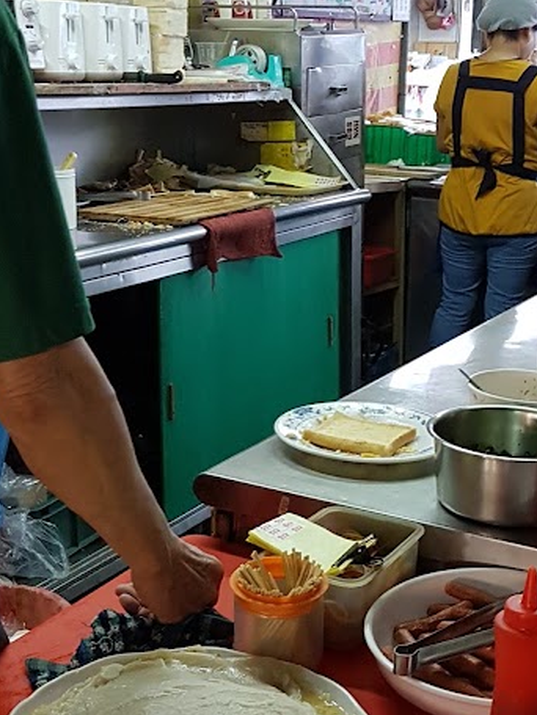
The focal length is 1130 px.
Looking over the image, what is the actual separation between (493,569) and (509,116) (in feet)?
12.7

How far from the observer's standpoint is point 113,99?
390 cm

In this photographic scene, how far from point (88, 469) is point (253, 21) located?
4.12 m

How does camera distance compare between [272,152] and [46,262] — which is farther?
[272,152]

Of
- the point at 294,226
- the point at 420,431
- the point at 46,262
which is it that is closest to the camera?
the point at 46,262

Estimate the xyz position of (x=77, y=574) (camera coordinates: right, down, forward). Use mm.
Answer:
(-592, 683, 3596)

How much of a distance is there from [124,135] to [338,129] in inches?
42.6

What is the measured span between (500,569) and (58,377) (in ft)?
2.29

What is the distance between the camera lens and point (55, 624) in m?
1.59

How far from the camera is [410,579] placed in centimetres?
156

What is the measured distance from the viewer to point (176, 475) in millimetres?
4046

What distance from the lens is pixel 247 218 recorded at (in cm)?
413

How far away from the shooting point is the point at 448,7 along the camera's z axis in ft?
28.5

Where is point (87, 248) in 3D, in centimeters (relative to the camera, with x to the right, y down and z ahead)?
(-54, -33, 350)

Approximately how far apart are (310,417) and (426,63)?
7.17 meters

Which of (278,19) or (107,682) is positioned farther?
(278,19)

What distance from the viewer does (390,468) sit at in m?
1.84

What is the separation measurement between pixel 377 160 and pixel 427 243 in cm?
89

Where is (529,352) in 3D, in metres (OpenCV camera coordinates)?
(0.63, -0.01, 2.67)

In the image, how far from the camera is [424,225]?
6166mm

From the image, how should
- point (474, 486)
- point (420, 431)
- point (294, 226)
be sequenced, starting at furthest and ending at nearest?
point (294, 226), point (420, 431), point (474, 486)

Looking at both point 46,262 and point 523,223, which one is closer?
point 46,262

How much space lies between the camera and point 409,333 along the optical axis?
251 inches
